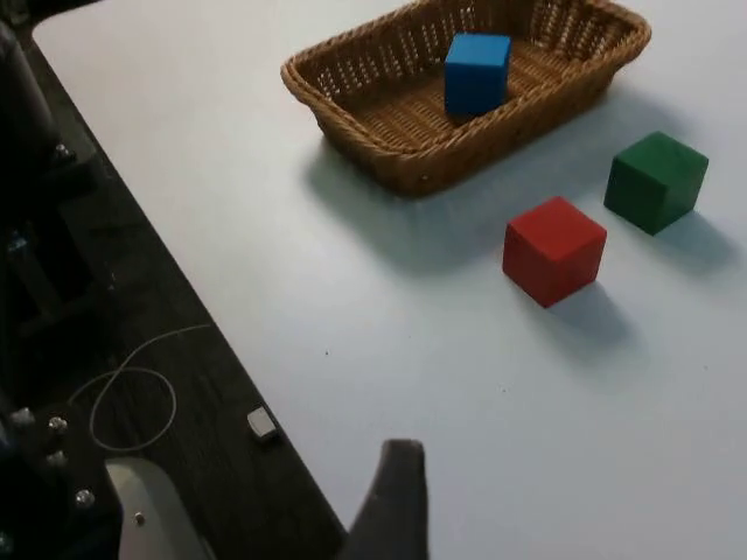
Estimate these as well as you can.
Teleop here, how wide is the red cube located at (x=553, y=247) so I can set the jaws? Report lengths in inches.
approx. 3 in
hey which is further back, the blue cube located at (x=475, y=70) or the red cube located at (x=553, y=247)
the blue cube
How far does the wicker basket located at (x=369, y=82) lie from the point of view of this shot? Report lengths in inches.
approx. 27 in
